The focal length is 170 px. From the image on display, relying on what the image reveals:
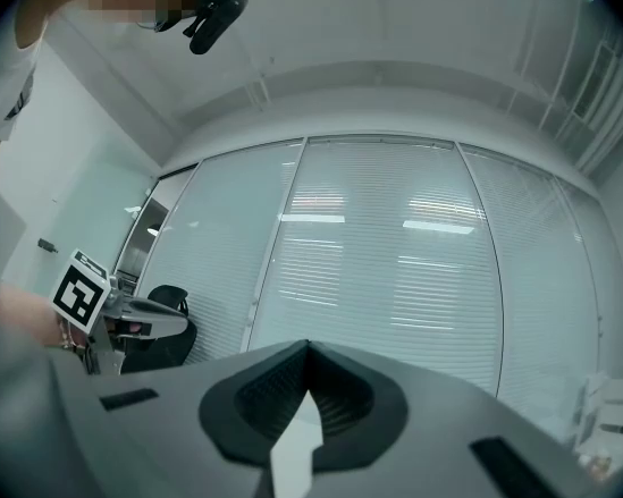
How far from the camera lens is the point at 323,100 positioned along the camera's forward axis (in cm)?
148.8

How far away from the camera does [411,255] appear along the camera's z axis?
656 millimetres

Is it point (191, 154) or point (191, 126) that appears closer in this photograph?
point (191, 154)

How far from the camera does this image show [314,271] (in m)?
0.73

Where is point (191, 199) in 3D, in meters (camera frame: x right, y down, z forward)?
(-1.000, -0.425, 1.251)

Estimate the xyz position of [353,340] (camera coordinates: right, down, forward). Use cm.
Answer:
(15.4, 33.8, 57.0)

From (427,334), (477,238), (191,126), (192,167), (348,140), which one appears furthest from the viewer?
(191,126)

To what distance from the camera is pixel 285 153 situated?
1.17 meters

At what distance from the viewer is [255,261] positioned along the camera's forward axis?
2.707 ft

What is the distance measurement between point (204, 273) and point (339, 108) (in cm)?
174.2

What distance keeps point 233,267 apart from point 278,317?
14.57 inches

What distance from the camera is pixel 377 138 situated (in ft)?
3.43

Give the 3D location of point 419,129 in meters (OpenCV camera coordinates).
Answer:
(0.791, -0.903, 1.011)

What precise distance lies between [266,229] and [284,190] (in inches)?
11.03

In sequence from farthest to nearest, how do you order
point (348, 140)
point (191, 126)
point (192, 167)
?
point (191, 126) → point (192, 167) → point (348, 140)

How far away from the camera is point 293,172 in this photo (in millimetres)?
1043

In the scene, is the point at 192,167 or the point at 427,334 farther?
the point at 192,167

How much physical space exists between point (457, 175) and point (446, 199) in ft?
0.80

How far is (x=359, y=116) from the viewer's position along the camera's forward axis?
1218 millimetres

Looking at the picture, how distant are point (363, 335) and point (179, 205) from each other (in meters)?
1.65

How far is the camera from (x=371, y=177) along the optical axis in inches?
35.12

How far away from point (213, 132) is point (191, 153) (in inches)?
15.94

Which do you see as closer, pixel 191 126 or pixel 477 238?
pixel 477 238
